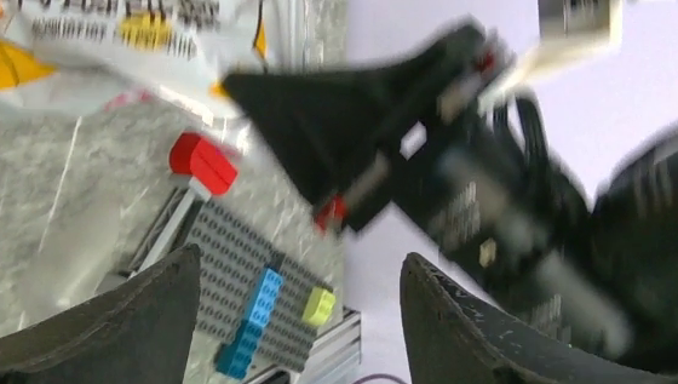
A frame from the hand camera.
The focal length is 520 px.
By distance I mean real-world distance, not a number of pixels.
The estimated distance from the spot at pixel (41,27) to the spot at pixel (423,63) is 7.5 inches.
The estimated distance from the spot at pixel (480,141) to the spot at pixel (516,4) is 20.5 inches.
The estimated distance from the spot at pixel (202,366) to the spot at pixel (95,18) is 17.2 inches.
The spot at pixel (95,18) appears at a camera distance of 9.8 inches.
